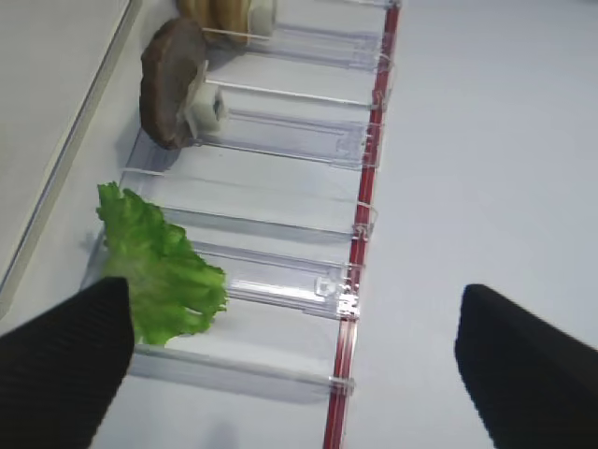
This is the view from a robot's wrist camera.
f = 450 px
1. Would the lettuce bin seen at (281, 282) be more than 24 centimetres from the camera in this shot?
yes
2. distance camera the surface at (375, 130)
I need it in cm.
37.0 centimetres
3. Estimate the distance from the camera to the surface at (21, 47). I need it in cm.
40.1 centimetres
